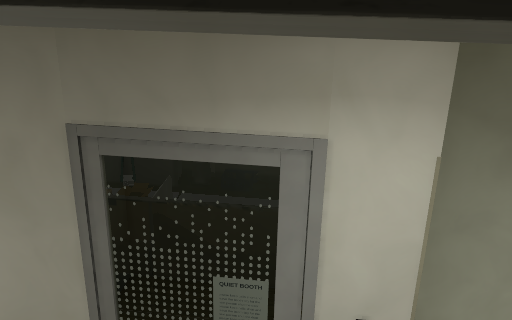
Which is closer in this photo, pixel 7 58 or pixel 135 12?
pixel 135 12

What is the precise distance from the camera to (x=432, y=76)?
1.58m

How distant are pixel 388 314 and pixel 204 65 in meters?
1.20

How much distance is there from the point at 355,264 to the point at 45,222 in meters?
1.26

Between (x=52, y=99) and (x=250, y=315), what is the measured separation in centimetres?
116.5

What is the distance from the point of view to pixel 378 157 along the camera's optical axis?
170.2cm

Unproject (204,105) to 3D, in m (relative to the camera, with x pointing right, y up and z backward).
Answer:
(-0.182, 0.193, -1.717)

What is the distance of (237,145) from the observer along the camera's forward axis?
68.74 inches

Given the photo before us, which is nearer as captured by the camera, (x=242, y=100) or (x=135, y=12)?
(x=135, y=12)

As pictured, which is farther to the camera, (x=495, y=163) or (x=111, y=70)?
(x=495, y=163)

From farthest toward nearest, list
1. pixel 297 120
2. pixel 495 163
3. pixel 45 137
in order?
pixel 495 163
pixel 45 137
pixel 297 120

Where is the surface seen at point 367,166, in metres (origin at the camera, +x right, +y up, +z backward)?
(0.395, -0.023, -1.719)

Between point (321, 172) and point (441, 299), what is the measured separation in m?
1.17

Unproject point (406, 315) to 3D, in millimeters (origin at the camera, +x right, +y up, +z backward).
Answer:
(594, -614, -1917)

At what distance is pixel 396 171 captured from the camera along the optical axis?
1.71 metres

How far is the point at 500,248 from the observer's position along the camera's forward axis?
228.2 centimetres

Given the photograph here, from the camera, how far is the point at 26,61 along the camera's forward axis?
1745 mm

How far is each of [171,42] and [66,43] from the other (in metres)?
0.38

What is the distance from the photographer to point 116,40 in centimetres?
167.5

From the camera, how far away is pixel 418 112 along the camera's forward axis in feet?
5.34

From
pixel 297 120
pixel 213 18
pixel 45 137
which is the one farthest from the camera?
pixel 45 137

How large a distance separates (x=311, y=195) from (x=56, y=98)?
100.1cm

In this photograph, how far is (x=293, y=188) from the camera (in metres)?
1.79
